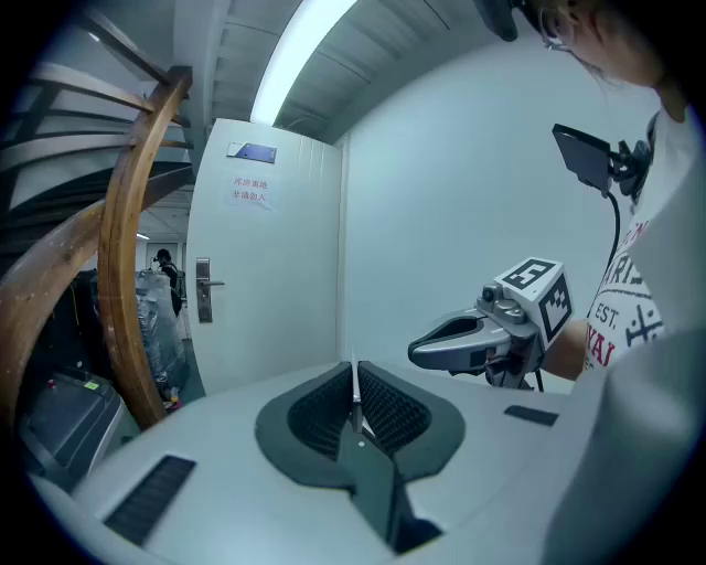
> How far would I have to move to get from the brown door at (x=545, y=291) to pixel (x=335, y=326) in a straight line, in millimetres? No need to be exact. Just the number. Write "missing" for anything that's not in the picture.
missing
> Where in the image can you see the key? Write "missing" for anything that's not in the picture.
missing
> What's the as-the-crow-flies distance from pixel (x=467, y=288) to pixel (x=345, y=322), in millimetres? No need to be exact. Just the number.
761
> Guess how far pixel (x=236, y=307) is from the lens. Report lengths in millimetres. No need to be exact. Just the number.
800
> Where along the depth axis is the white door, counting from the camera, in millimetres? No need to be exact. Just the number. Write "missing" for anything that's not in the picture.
871
